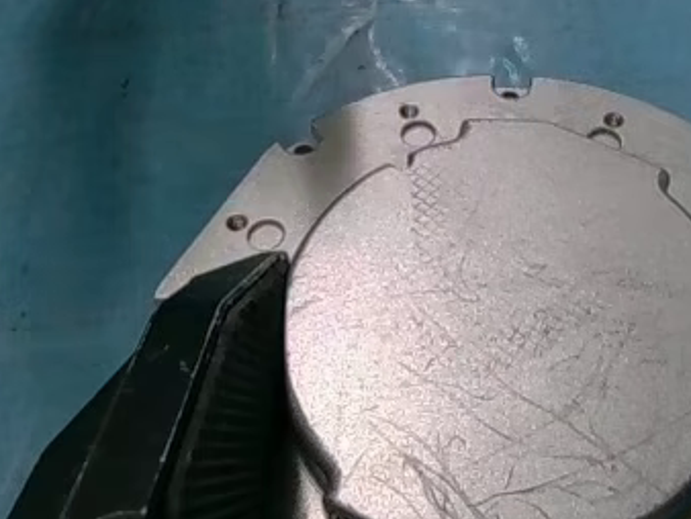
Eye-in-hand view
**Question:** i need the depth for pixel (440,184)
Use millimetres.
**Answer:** 104 millimetres

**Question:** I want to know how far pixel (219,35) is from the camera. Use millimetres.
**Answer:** 190 millimetres

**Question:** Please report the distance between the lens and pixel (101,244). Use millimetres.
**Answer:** 162 millimetres

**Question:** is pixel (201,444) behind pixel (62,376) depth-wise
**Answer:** no

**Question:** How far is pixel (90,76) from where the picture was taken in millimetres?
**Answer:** 188 millimetres

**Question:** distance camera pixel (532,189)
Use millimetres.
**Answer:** 102 millimetres

